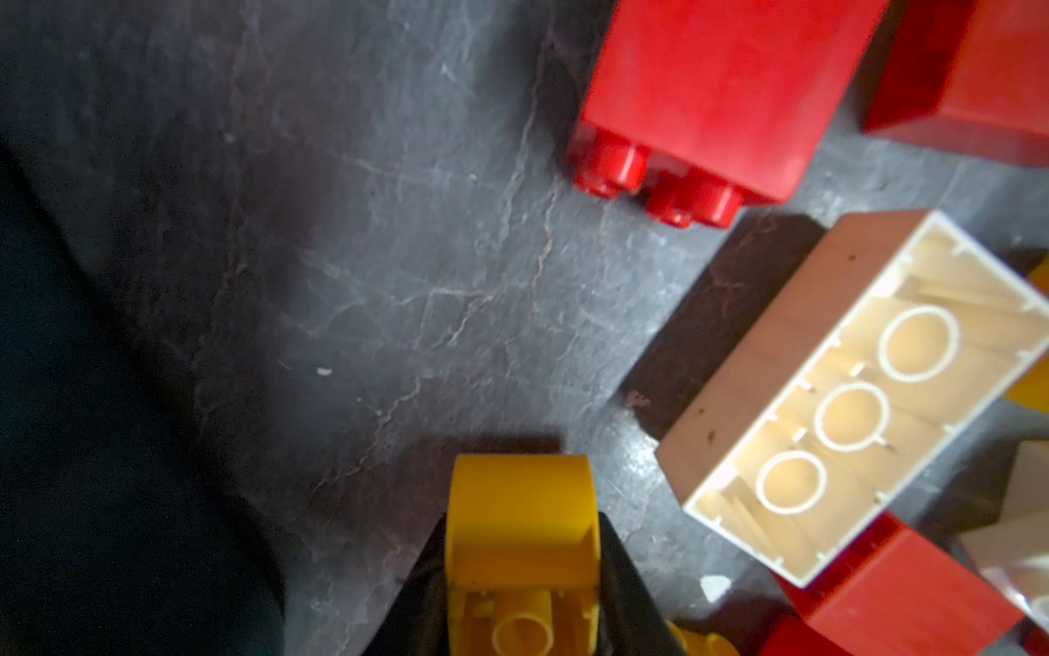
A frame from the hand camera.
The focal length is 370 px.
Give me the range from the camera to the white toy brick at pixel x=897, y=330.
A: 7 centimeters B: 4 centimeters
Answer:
A
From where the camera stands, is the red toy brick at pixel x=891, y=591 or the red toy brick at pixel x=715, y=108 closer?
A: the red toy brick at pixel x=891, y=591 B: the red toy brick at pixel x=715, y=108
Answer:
B
